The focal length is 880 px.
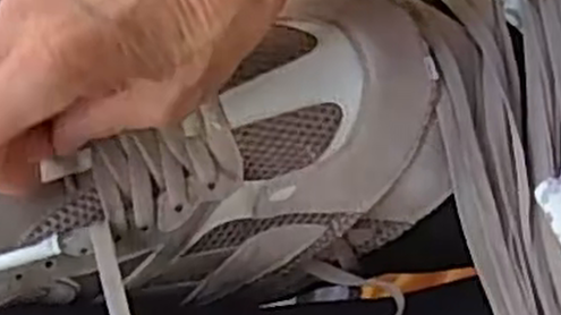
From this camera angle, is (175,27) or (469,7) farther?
(469,7)

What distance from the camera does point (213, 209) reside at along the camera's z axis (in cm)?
37.1

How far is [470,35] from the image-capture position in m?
0.394

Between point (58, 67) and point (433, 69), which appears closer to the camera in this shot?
point (58, 67)

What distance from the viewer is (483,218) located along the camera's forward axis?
373mm

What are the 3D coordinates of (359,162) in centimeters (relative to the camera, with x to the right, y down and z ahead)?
(3.3, 0.2, 36.6)

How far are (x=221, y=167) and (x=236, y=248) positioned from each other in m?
0.041

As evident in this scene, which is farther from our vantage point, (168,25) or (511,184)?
(511,184)

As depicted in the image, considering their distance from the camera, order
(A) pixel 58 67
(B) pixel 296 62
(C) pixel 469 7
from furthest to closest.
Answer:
(C) pixel 469 7 > (B) pixel 296 62 > (A) pixel 58 67

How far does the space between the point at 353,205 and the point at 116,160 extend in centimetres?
10.3

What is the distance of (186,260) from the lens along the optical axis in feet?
1.255

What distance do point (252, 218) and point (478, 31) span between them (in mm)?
132

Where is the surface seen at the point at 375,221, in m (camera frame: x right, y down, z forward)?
(0.044, 0.029, 0.403)

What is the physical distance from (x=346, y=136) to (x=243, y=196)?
0.171ft

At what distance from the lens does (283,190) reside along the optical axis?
1.234ft

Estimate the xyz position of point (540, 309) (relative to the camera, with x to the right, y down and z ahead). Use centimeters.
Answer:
(10.7, 6.3, 36.3)

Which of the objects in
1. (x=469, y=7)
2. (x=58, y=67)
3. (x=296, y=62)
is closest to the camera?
(x=58, y=67)

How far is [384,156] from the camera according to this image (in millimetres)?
367

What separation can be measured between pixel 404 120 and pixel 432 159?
0.088ft

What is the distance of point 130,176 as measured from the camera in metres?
0.361

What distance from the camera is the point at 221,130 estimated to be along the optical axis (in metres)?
0.362

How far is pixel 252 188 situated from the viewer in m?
0.374

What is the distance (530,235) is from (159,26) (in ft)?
0.599
